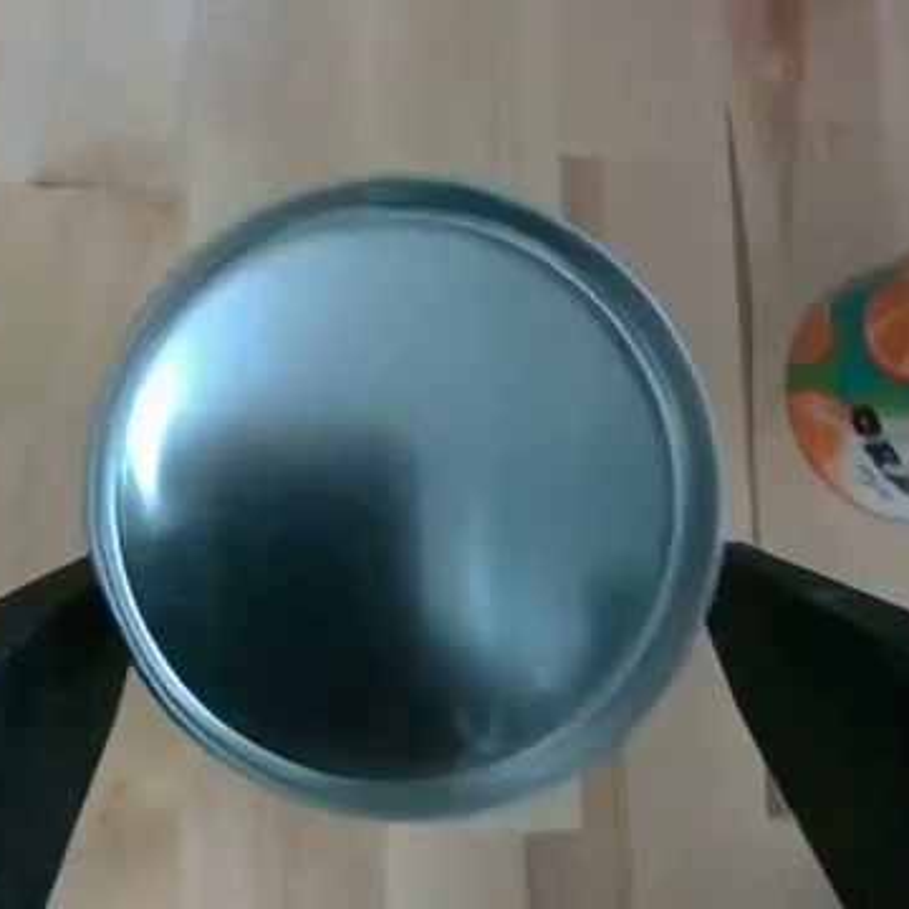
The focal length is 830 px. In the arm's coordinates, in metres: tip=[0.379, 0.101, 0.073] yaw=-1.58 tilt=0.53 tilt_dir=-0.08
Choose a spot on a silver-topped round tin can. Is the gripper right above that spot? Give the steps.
Silver-topped round tin can: pixel (402, 493)
Going straight down, the gripper lands at: (444, 594)
Offset right in the image ~ -0.007 m
Offset up in the image ~ 0.011 m
Image right, in the arm's axes = (cos(yaw), sin(yaw)) = (cos(-1.58), sin(-1.58)) = (-0.009, -1.000)
Image up, in the arm's axes = (-sin(yaw), cos(yaw)) = (1.000, -0.009)
Move = offset right * image right + offset up * image up = -0.007 * (-0.009, -1.000) + 0.011 * (1.000, -0.009) = (0.011, 0.007) m
New position = tip + move = (0.379, 0.101) + (0.011, 0.007) = (0.390, 0.108) m
Distance to move = sqrt(0.011**2 + 0.007**2) = 0.013 m
Lined up (within 0.02 m)? 0.013 < 0.02, so yes
